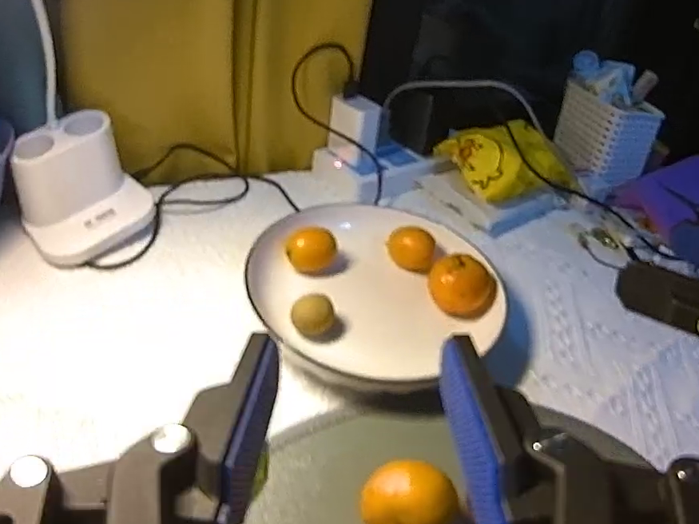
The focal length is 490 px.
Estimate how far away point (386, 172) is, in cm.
45.7
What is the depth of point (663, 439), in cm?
26.0
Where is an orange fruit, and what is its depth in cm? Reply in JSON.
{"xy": [406, 498], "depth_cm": 18.2}
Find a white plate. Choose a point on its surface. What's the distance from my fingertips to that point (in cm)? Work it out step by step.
Where the fingertips would meet: at (354, 353), depth ≈ 13.1 cm
White plate: at (392, 336), depth ≈ 31.3 cm
Forward = object depth - fingertip depth = 31.3 - 13.1 = 18.2 cm
Right of the fingertips ≈ 2.4 cm
Down from the fingertips ≈ 3.7 cm
Total distance = √(forward² + right² + down²) = √(18.2² + 2.4² + 3.7²) = 18.7 cm
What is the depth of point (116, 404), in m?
0.236
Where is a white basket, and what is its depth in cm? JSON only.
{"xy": [605, 141], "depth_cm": 49.0}
